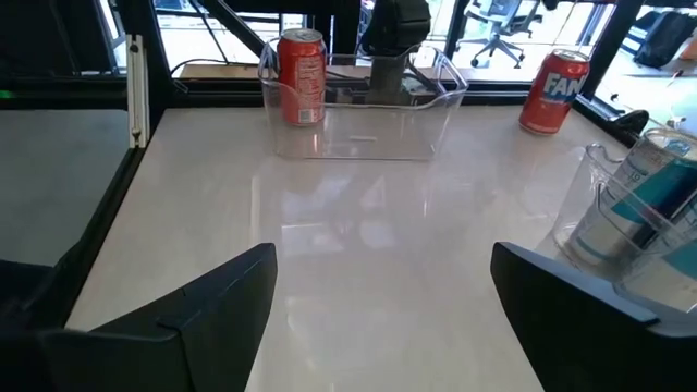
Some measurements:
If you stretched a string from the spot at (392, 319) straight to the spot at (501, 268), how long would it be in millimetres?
A string stretched from the spot at (392, 319) to the spot at (501, 268) would measure 217 millimetres.
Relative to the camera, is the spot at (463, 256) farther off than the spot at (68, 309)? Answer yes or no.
Yes
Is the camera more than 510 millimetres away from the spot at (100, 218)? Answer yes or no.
No
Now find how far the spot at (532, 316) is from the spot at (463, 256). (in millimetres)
In the real scene, the spot at (463, 256) and the spot at (532, 316) are separated by 286 millimetres, point to point.
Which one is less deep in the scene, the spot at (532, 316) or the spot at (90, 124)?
In the depth comparison of the spot at (532, 316) and the spot at (90, 124), the closer one is the spot at (532, 316).
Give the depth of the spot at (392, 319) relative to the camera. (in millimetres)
From the lens, the spot at (392, 319) is about 300 millimetres away.
